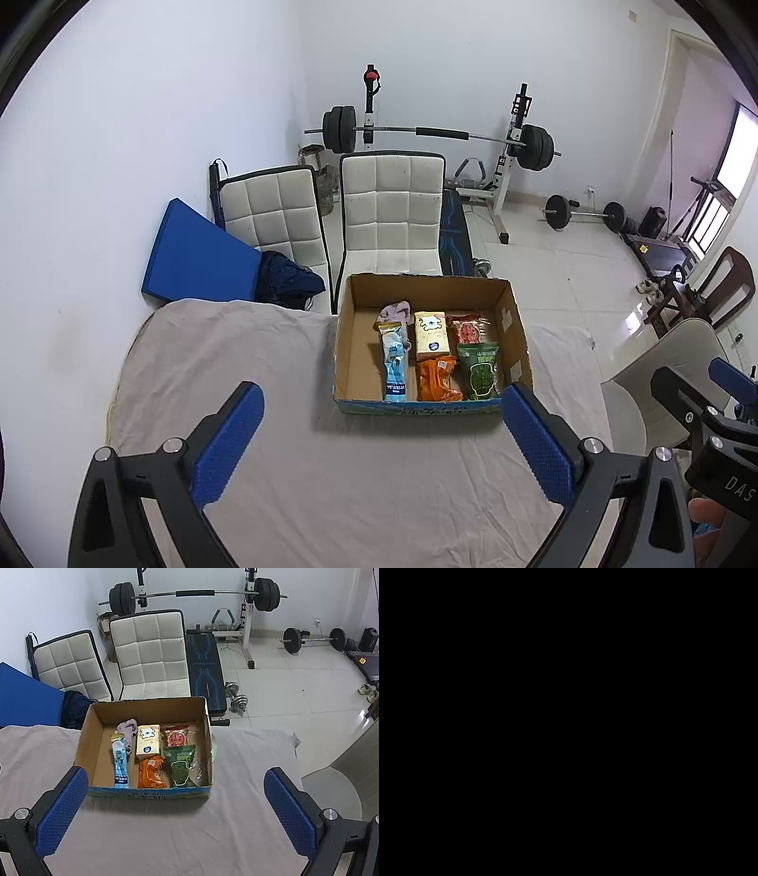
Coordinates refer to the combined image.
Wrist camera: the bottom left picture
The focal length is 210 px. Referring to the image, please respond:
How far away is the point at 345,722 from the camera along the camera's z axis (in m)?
1.458

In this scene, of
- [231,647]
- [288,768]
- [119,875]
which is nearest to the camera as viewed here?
[119,875]

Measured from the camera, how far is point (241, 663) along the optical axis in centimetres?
191.6

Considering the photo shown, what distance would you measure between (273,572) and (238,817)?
2149mm

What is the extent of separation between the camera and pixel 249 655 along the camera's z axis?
192.2cm

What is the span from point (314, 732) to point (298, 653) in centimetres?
104.8

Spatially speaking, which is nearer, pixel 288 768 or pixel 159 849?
pixel 159 849

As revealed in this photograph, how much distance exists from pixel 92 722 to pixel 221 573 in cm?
184.8

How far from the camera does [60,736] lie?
2.034 ft

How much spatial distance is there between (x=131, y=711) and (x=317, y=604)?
7.907ft

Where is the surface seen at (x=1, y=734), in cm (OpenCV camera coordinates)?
(-73.5, 6.6, 59.2)

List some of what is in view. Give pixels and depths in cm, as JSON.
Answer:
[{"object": "open cardboard box", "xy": [84, 738], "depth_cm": 51.6}, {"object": "red snack bag", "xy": [177, 736], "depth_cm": 57.6}, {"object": "cream tissue pack", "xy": [148, 741], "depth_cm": 55.6}, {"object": "pale purple cloth", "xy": [128, 728], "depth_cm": 59.2}, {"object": "cloth-covered table", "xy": [177, 852], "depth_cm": 42.7}, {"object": "green snack bag", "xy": [180, 766], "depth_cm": 50.1}]

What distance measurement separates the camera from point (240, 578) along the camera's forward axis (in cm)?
166.2

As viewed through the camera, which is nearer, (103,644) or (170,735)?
(170,735)

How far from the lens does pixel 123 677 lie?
115.3 cm

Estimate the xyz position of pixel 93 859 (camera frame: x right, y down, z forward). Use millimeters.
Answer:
(-226, 343, 403)

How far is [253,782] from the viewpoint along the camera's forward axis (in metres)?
0.525

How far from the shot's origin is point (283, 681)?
1.754 m
